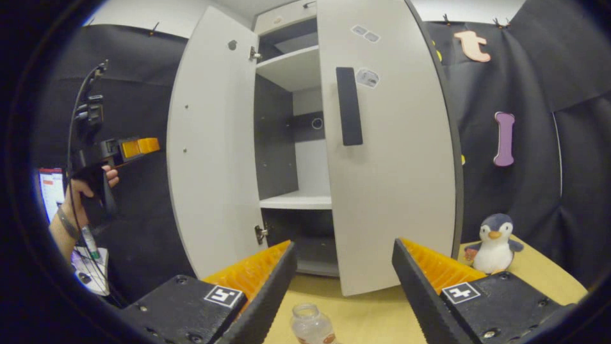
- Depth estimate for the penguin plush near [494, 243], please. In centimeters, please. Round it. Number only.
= 33
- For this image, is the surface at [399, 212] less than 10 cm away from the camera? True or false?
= false
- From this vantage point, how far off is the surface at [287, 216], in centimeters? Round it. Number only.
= 70
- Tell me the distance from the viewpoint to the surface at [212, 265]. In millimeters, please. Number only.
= 381
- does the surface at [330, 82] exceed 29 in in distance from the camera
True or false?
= false
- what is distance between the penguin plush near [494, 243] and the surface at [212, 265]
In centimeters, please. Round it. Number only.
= 69
